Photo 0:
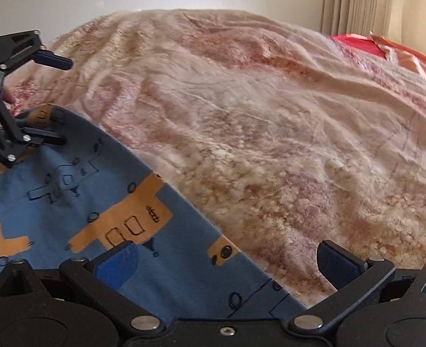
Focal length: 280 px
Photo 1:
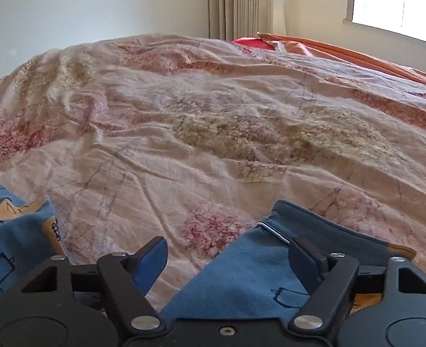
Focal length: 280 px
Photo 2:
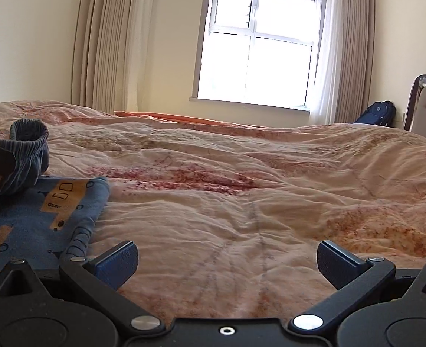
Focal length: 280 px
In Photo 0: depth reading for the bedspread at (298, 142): 0.252 m
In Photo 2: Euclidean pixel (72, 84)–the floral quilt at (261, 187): 2.926 m
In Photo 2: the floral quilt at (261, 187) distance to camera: 0.371 m
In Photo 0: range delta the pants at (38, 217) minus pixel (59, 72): -0.217 m
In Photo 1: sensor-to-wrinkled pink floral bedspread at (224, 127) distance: 0.331 m
